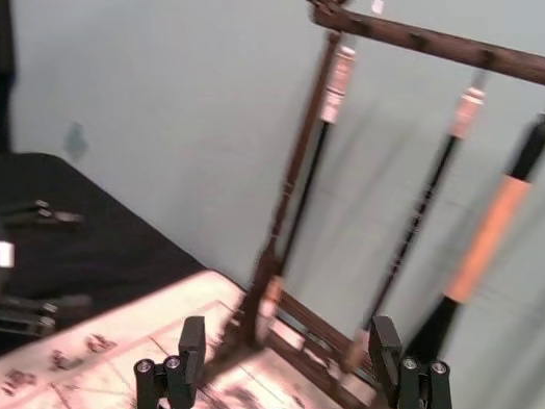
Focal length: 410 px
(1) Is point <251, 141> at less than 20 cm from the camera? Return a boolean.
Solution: False
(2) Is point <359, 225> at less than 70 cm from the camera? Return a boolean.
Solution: True
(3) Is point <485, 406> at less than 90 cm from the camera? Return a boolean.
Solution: True
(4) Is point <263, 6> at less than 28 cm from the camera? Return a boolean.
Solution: False
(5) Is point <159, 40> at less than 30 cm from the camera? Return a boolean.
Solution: False
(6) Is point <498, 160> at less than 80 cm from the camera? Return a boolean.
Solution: True
